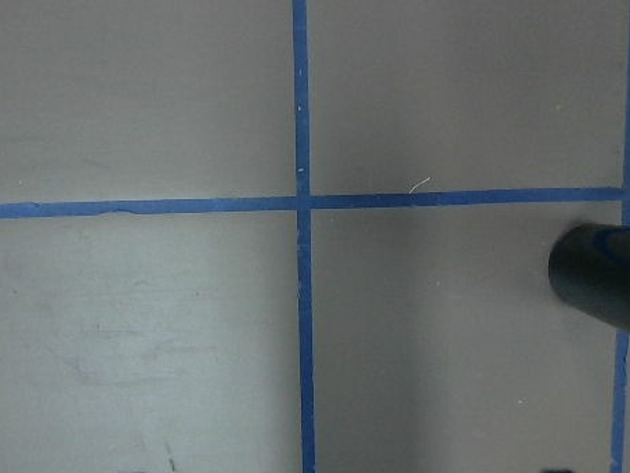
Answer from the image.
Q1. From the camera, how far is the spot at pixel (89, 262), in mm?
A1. 456 millimeters, roughly.

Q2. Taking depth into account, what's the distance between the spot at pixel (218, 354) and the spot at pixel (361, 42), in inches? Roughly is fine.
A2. Straight line: 10 inches.

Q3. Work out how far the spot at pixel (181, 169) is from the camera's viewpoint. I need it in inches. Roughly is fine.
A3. 18 inches.

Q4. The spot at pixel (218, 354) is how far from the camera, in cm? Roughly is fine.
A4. Looks like 47 centimeters.

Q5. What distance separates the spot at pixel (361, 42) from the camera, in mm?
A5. Approximately 456 millimeters.

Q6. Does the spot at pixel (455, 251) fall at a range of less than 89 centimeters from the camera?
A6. Yes

